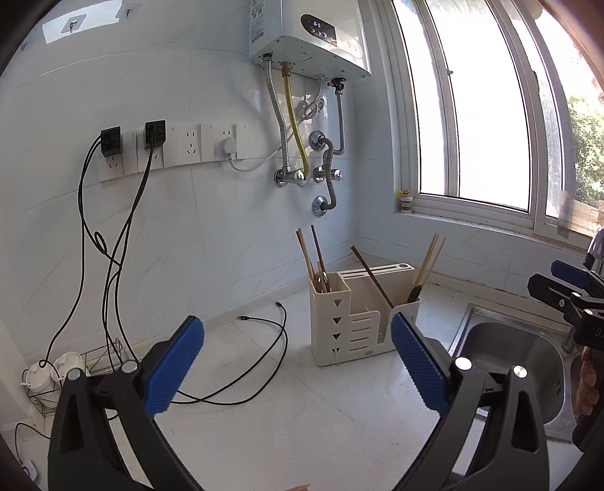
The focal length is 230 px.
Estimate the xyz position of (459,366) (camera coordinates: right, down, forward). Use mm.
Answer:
(58, 41, 61)

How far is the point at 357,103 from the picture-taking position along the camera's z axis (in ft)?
2.355

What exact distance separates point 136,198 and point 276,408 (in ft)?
1.289

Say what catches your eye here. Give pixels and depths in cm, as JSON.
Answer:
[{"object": "table", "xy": [302, 426], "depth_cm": 29.0}]

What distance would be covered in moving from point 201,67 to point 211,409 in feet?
2.306

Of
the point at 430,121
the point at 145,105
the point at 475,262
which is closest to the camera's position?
the point at 145,105

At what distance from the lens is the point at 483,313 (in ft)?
1.627

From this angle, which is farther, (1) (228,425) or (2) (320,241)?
(2) (320,241)

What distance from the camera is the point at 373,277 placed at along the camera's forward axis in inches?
15.20

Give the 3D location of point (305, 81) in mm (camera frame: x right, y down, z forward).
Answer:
(19, -515, 559)

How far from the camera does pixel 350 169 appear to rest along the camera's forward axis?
2.571ft

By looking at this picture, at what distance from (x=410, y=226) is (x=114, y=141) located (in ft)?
2.740

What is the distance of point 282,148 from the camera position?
1.805 feet

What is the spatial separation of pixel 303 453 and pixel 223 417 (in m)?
0.148

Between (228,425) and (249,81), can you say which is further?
(249,81)

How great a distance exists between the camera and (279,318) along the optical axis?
588 mm

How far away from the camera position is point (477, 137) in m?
0.547

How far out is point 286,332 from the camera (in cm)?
52.9
